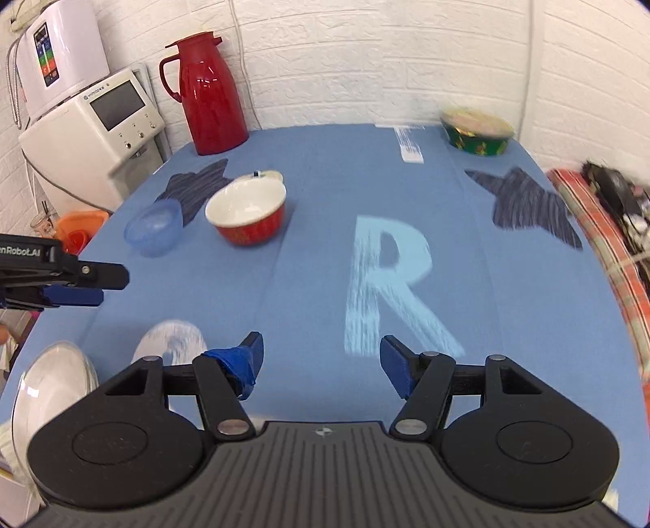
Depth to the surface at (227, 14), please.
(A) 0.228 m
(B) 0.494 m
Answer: (B) 0.494 m
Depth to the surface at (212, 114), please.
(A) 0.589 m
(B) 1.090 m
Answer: (A) 0.589 m
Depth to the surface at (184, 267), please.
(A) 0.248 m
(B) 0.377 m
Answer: (B) 0.377 m
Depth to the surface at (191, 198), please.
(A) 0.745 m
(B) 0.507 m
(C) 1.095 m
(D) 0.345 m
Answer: (B) 0.507 m
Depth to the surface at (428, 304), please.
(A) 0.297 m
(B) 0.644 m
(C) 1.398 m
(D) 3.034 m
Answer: (A) 0.297 m
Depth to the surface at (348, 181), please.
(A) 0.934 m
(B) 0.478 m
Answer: (B) 0.478 m
